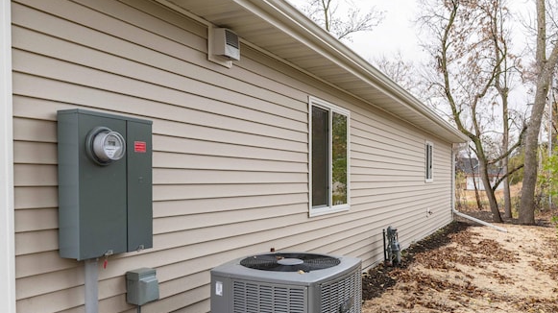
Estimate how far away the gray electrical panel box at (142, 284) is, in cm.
262.7
